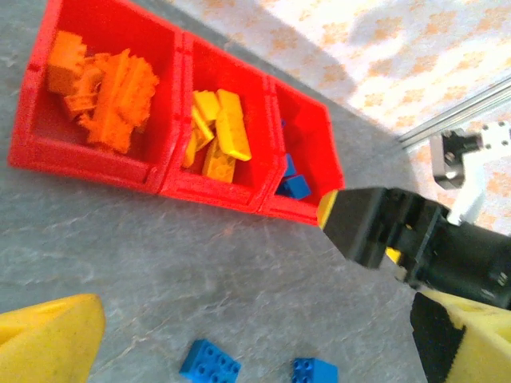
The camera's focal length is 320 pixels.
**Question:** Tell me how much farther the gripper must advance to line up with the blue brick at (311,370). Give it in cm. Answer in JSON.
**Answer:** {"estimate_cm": 15.2}

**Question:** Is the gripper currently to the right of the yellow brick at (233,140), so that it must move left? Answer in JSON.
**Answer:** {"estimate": true}

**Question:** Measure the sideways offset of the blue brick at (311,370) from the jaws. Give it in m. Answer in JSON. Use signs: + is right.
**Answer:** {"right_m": 0.062}

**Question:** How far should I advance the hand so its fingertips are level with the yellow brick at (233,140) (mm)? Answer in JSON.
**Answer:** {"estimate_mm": 287}

